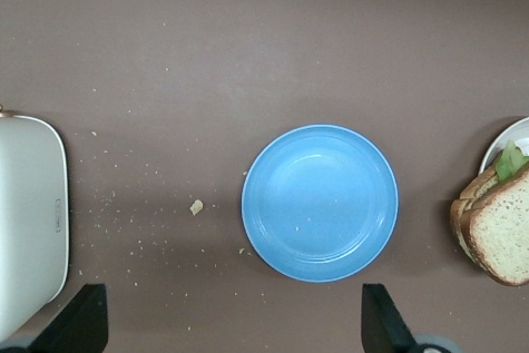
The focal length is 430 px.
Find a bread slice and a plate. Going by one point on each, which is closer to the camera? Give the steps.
Bread slice: pixel (525, 225), depth ≈ 50.0 cm
Plate: pixel (320, 192), depth ≈ 55.3 cm
Compare the depths: 50.0 < 55.3
Closer: bread slice
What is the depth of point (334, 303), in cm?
56.4
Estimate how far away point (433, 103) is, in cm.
57.1
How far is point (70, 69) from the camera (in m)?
0.534
